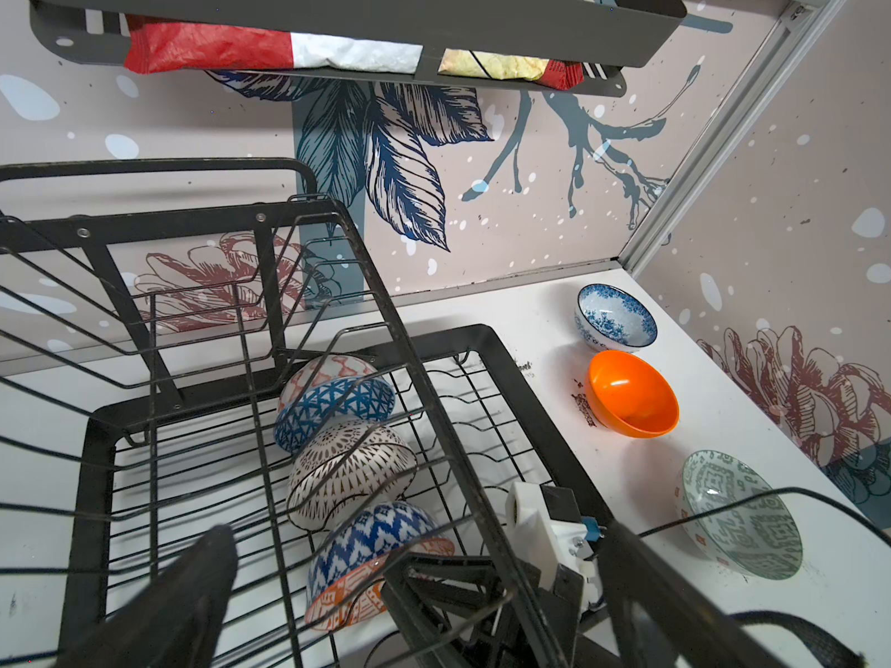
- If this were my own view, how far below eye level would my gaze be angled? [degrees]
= 47
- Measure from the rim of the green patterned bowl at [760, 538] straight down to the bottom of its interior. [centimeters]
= 4.5
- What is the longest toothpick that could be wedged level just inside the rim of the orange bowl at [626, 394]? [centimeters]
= 10.0
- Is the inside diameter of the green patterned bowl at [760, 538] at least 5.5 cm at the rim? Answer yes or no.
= Yes.
